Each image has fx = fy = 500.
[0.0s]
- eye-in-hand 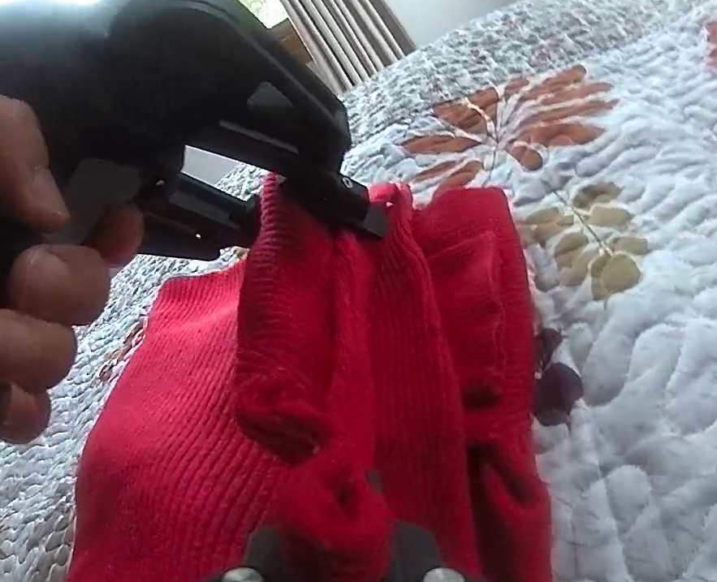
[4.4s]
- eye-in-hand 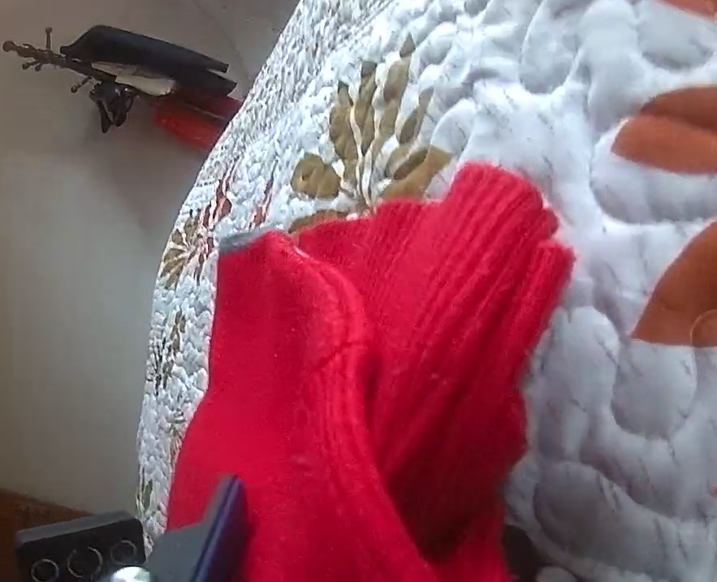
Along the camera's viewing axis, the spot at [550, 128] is 12.1 centimetres out.
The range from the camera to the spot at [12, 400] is 206.7 centimetres.
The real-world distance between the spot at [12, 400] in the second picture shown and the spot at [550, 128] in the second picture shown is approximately 272.6 centimetres.
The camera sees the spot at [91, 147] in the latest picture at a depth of 223.5 centimetres.
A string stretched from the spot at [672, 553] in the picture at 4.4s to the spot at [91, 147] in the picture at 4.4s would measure 271.5 centimetres.
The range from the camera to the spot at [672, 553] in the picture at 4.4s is 7.1 centimetres.
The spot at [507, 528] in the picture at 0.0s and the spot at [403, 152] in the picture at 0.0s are 26.2 centimetres apart.
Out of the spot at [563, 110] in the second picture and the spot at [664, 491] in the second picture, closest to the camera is the spot at [664, 491] in the second picture.
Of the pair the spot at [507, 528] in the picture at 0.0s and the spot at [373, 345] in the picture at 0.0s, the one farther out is the spot at [373, 345] in the picture at 0.0s.
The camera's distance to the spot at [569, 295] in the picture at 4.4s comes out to 10.6 centimetres.
